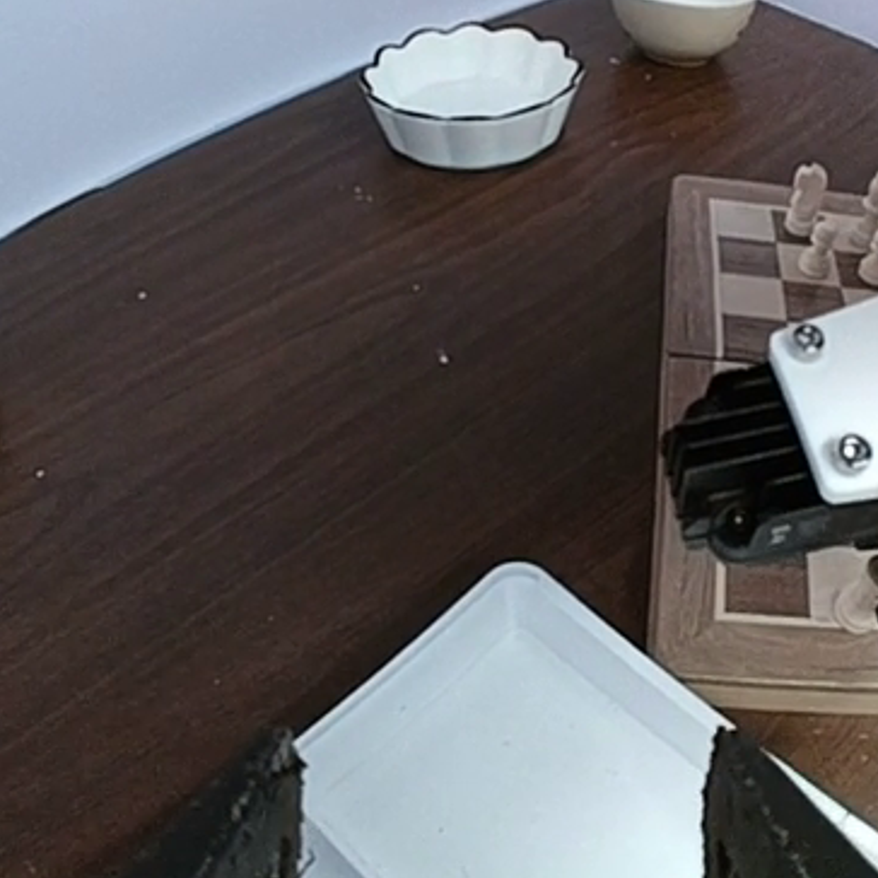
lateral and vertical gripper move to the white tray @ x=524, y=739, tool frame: 0.7 cm right; 13.3 cm down.
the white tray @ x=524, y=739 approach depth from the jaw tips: 11.1 cm.
